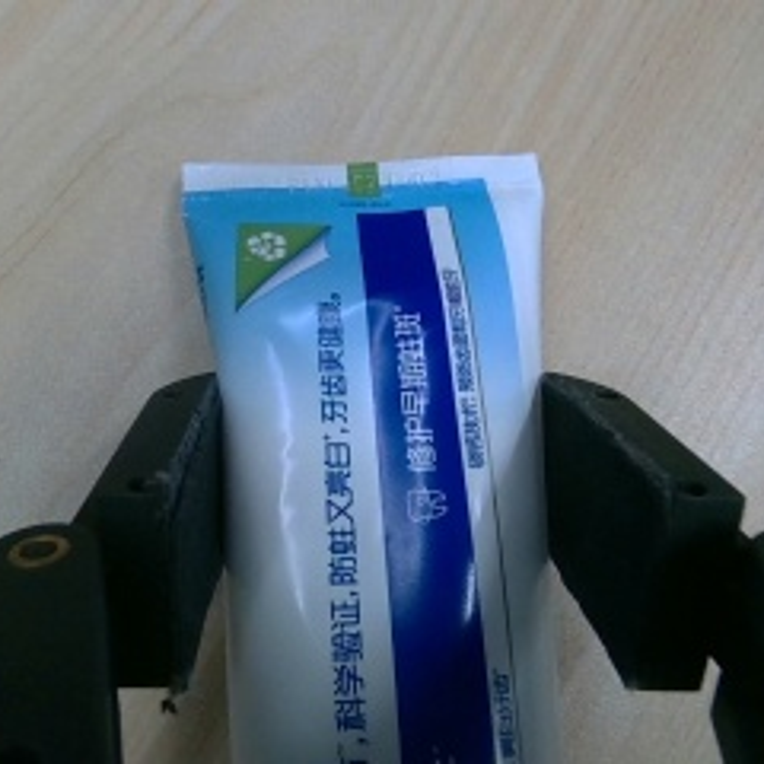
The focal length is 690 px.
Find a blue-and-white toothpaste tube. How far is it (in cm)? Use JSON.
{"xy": [370, 262], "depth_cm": 8.9}
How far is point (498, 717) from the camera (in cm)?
8.0
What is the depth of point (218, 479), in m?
0.087
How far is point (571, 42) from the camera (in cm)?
12.7
